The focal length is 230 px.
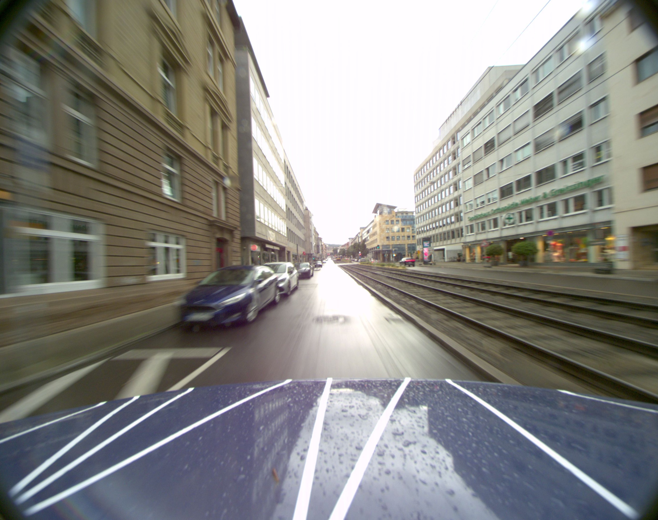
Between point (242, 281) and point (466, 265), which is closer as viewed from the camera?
point (242, 281)

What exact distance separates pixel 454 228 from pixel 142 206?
179 feet

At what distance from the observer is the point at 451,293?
33.2 feet

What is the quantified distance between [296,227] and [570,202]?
34.5 meters

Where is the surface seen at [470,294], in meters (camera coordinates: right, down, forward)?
(5.90, 1.33, 9.75)

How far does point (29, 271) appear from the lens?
16.0 feet

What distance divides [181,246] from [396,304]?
8.95 metres

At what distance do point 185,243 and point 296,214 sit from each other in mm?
34937

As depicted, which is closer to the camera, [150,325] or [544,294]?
[150,325]

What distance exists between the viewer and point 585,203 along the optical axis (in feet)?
62.6

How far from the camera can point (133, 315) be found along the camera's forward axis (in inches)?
275

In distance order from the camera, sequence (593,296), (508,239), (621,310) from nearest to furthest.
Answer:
(621,310) < (593,296) < (508,239)

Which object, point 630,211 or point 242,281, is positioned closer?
point 242,281

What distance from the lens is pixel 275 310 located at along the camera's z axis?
26.4 ft

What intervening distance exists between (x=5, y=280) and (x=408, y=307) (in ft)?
31.3

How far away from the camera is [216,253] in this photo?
510 inches

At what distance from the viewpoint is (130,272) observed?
708 cm

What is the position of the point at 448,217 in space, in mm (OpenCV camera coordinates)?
(27046, -10219, 52782)

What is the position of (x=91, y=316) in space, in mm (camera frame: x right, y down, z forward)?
(-5951, 1339, 5753)

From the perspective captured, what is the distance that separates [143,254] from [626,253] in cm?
2559

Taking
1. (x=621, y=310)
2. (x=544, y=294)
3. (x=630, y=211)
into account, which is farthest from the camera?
(x=630, y=211)

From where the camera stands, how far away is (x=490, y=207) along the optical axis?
2880 cm

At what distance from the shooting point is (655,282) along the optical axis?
10.7 metres
